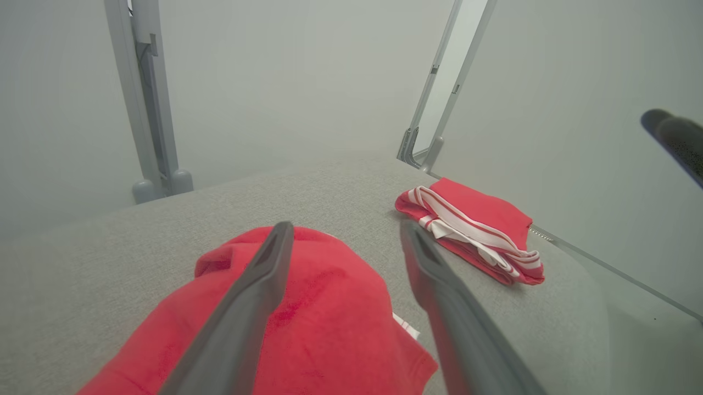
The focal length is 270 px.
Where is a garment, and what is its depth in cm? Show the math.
Pixel: (476, 224)
Edges: (416, 187), (542, 266)
Size in the image = √((542 - 416)² + (266 - 187)²) = 149 px
Real size ≈ 16.2 cm
Distance from the camera = focal length · real size / size in the image = 270 · 16.2 / 149 = 29.4 cm
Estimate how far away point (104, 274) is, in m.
0.21
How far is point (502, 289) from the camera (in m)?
0.30
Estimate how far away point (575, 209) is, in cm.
90.1
